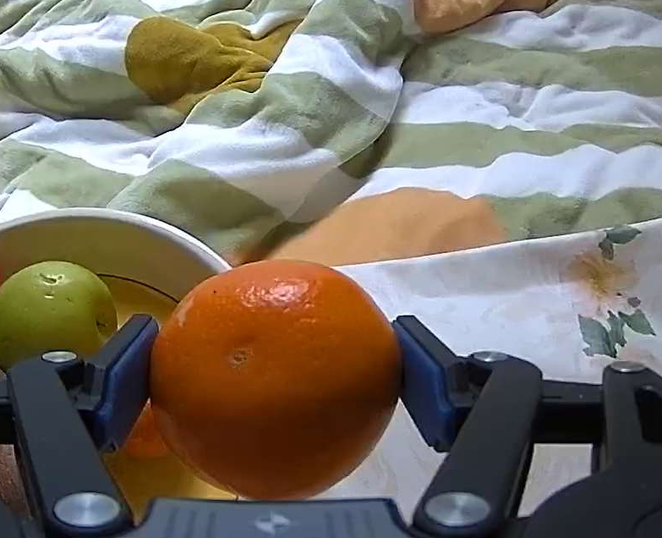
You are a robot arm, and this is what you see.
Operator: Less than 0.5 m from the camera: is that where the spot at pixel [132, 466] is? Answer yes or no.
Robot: yes
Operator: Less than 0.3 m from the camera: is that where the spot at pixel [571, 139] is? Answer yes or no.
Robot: no
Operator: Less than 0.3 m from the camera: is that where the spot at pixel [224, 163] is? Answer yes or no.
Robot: no
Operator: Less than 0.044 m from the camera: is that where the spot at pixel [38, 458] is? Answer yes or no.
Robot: no
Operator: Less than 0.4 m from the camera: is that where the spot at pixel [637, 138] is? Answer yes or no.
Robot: no
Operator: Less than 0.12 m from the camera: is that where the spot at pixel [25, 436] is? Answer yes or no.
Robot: yes
